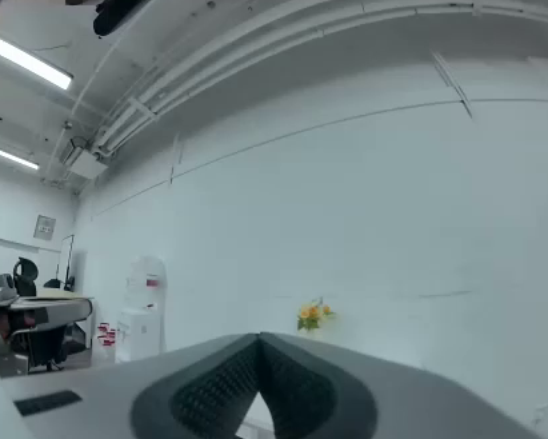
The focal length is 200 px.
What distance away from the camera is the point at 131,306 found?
1.195 m

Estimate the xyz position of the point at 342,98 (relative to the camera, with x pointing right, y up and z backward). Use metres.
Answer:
(0.448, 0.794, -1.192)

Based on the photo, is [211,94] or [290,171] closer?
[290,171]

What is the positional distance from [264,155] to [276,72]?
87.7 cm

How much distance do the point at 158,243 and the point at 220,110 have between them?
1317mm

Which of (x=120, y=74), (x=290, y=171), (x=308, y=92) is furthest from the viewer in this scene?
(x=120, y=74)

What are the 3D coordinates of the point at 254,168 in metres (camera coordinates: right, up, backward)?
(-0.130, 0.335, -1.305)

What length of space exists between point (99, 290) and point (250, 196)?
2348mm

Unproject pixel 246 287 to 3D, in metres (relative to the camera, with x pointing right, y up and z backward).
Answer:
(-0.158, -0.388, -1.094)

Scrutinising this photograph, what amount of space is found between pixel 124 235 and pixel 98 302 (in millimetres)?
1024

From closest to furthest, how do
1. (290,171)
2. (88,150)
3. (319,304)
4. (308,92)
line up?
(319,304) < (290,171) < (308,92) < (88,150)

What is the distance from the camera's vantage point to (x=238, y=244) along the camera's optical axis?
1196mm

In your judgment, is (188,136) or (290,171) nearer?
(290,171)

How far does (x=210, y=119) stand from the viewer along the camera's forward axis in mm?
1718

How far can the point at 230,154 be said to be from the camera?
144.9 cm

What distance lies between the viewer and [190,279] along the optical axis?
1284 millimetres

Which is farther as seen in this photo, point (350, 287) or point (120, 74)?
point (120, 74)

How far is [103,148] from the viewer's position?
6.458 feet

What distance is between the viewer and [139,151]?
2.275 meters

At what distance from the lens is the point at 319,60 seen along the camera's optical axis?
1.381m

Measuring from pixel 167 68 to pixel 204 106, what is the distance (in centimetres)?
62.3

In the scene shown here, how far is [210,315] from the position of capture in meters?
1.140

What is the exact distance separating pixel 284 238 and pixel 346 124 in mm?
753
